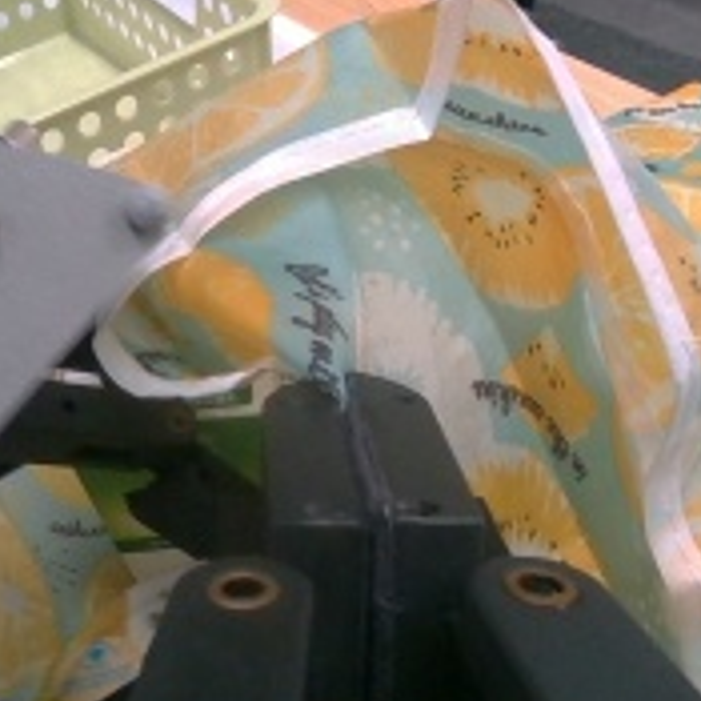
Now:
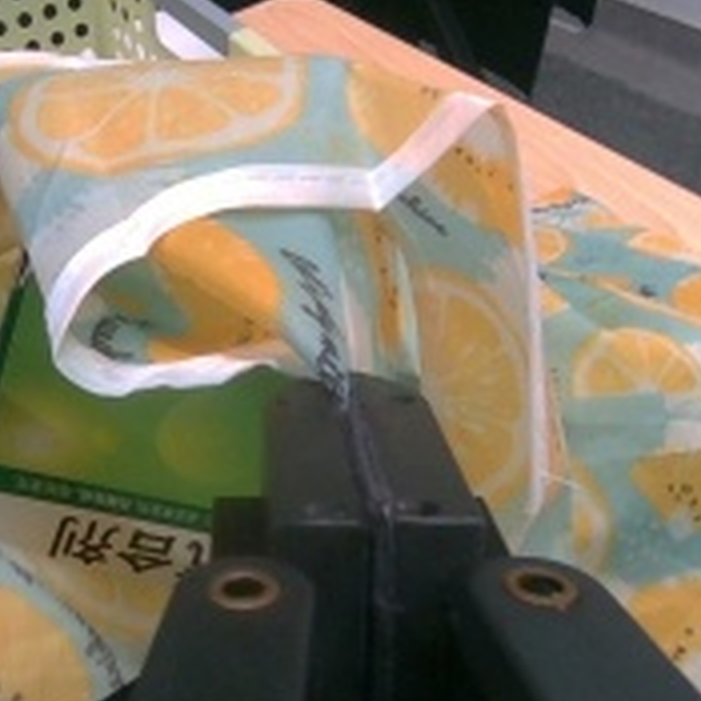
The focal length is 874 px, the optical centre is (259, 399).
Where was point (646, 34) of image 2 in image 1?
out of view
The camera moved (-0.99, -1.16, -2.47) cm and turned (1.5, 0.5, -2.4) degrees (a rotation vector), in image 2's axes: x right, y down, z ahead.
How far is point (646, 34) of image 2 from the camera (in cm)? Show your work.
Same point in image 1: out of view, so can't triangulate
Estimated depth ≈ 168.0 cm
